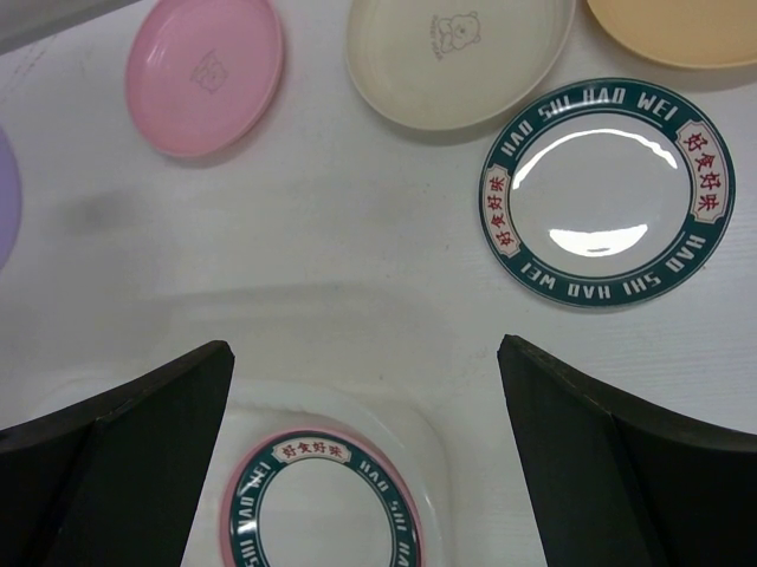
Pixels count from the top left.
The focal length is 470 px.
Query: What distance lies between the orange-yellow plate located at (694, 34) and the tips of the gripper?
Result: 15 in
